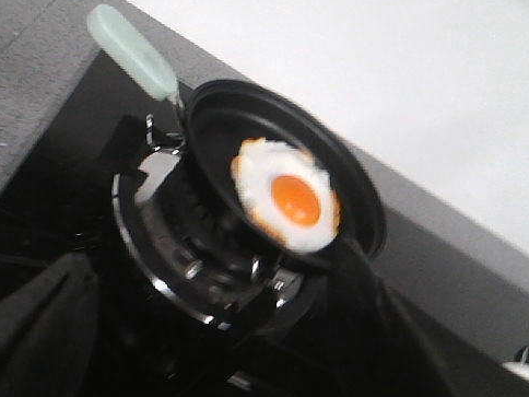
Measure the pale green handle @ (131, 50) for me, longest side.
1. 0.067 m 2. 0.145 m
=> 1.
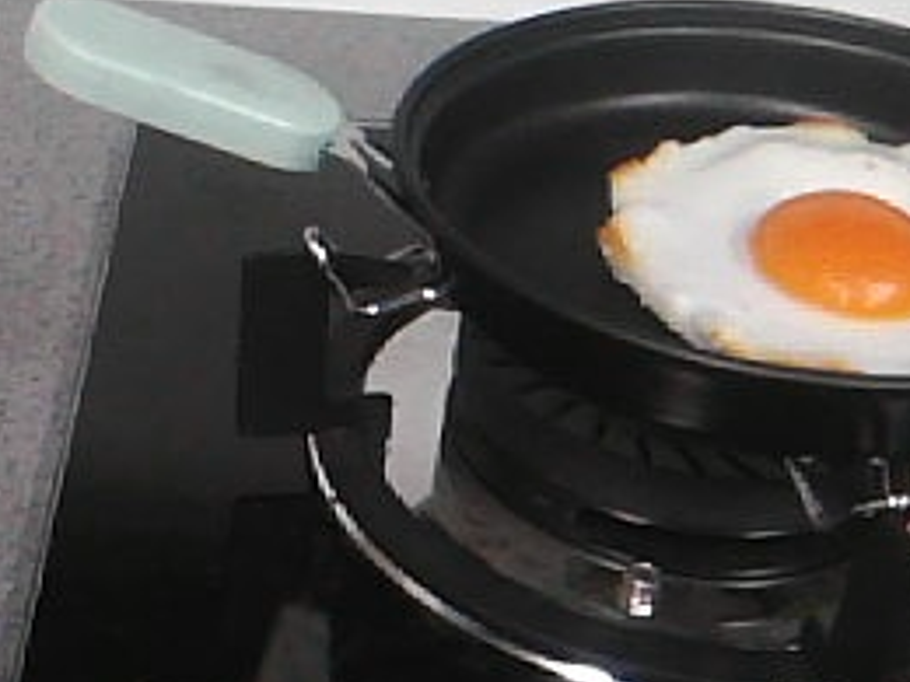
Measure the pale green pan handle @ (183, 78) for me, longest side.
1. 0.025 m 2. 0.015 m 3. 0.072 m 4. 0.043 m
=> 3.
